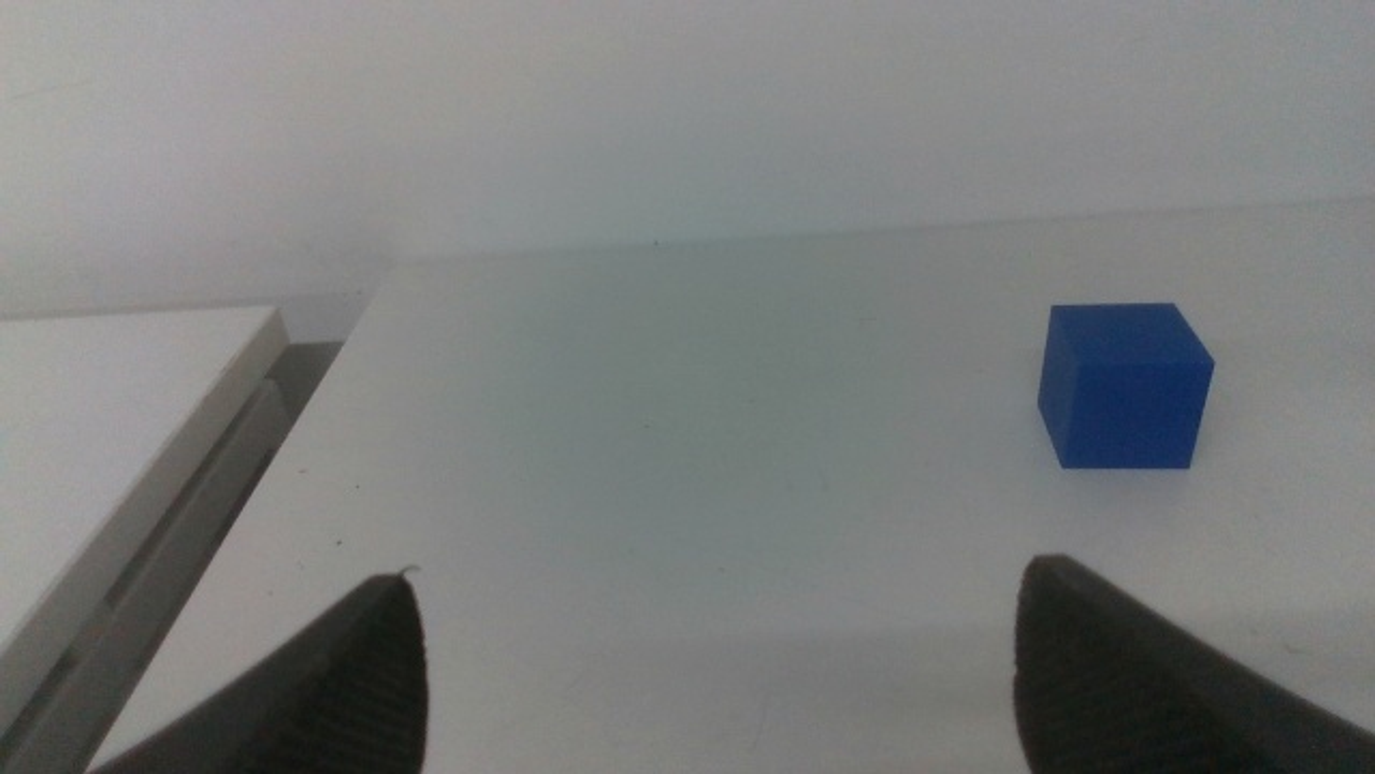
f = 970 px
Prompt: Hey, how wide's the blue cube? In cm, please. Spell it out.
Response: Seven centimetres.

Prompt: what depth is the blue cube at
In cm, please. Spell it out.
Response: Thirty-eight centimetres.

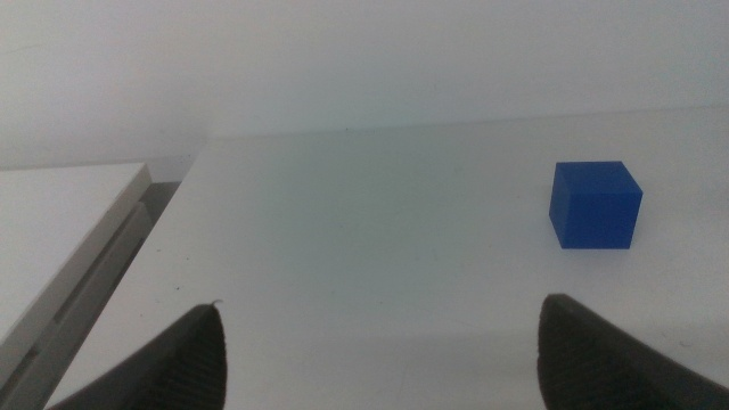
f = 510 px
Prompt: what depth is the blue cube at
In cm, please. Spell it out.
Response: Thirty-eight centimetres.

